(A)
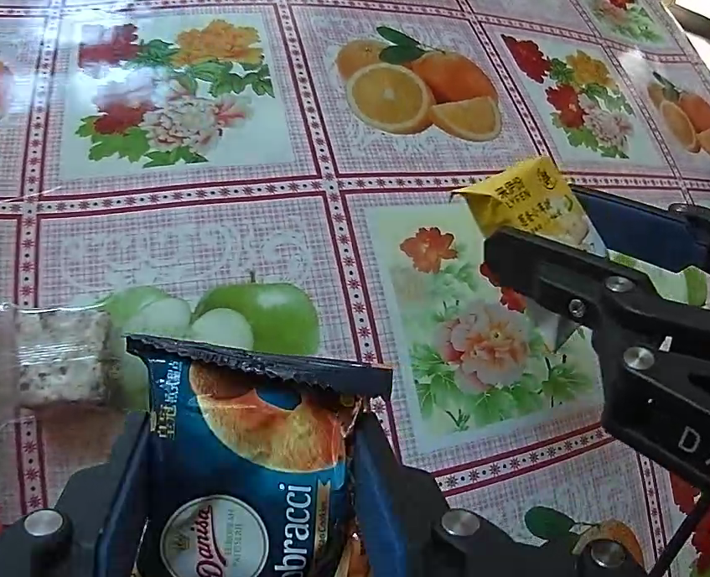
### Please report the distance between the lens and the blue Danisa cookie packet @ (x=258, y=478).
Somewhere near 10.3cm.

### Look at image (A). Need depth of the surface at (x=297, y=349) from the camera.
It's about 17.9cm away.

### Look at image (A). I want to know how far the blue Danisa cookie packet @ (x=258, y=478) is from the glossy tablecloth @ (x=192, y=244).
Straight line: 10.6cm.

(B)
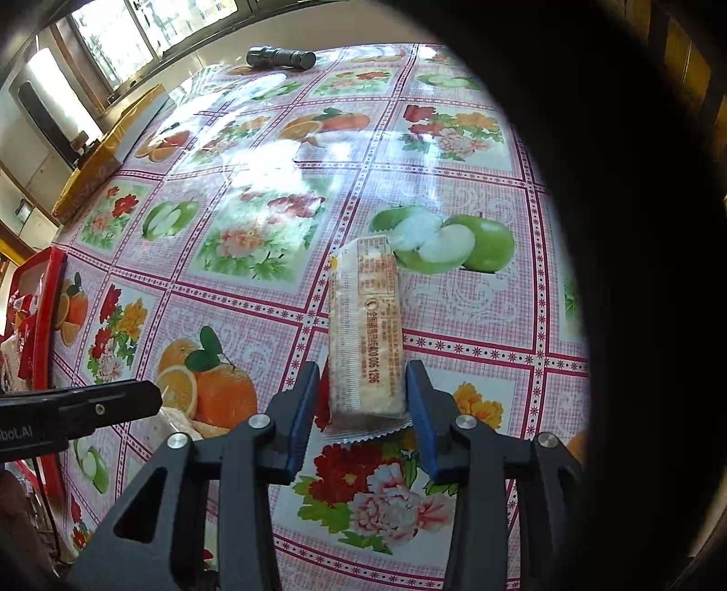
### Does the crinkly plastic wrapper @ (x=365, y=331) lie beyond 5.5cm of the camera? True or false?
True.

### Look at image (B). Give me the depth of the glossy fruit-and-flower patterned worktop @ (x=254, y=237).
Maybe 17.8cm.

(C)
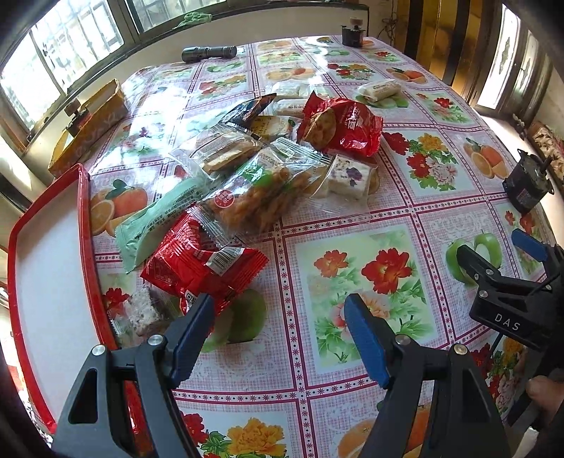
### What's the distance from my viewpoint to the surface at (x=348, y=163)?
Roughly 17.4cm.

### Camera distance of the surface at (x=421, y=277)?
14.3cm from the camera.

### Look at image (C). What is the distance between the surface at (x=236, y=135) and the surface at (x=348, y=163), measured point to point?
roughly 10.2cm

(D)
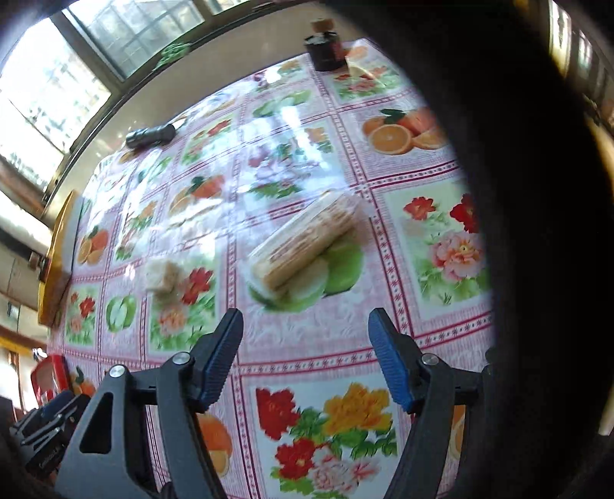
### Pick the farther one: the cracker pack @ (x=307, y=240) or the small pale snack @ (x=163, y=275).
The small pale snack is further.

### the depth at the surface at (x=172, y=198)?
Approximately 26.7cm.

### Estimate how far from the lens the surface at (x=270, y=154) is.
It's about 23.4cm away.

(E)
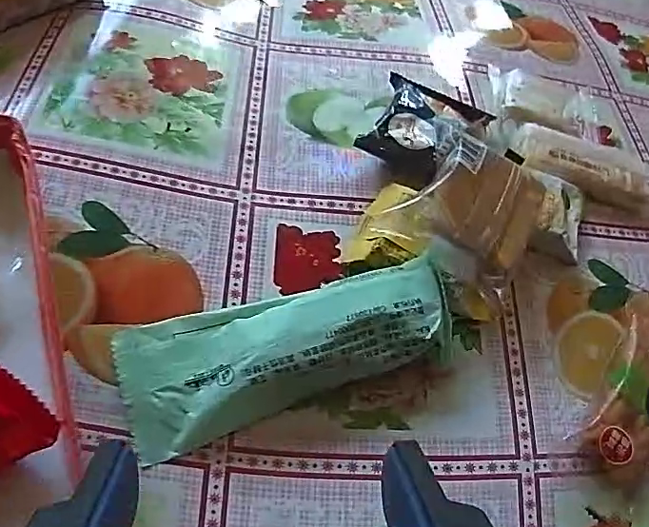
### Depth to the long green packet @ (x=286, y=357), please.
20.6cm or so.

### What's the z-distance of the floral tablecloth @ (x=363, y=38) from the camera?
35.5cm, roughly.

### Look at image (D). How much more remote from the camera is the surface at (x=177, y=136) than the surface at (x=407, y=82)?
The gap is 15.0cm.

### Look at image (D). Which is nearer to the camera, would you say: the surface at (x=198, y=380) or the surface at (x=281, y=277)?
Going with the surface at (x=198, y=380).

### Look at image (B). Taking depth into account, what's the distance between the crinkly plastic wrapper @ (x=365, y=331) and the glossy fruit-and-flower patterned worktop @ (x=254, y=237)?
~11.0cm

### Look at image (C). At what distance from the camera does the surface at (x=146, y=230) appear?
Somewhere near 16.6cm.

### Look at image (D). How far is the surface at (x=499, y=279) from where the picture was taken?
About 11.7cm.

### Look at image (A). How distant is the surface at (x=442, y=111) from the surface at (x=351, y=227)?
Somewhere around 8.8cm.

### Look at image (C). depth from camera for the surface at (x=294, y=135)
Maybe 20.7cm.

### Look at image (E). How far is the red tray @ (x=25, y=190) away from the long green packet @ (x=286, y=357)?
The distance is about 11.4cm.

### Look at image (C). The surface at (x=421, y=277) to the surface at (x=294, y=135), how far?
I get 17.9cm.

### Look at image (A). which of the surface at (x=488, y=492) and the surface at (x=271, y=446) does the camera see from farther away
The surface at (x=488, y=492) is further away.

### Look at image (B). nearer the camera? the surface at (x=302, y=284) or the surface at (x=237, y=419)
I'd say the surface at (x=237, y=419).

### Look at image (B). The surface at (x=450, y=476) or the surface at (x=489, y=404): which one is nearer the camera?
That would be the surface at (x=450, y=476).

